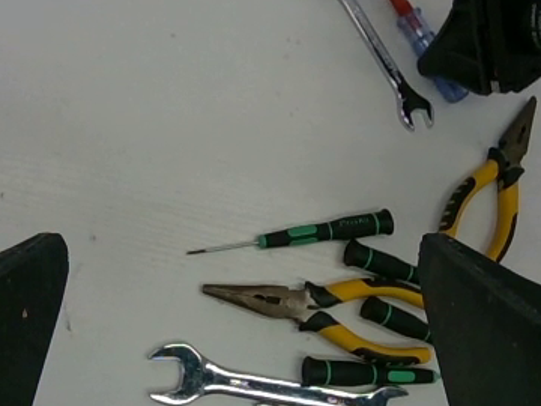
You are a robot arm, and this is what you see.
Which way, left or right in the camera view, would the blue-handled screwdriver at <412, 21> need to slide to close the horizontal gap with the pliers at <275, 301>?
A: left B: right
A: left
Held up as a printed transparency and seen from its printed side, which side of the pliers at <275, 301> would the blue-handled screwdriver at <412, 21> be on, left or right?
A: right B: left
A: right
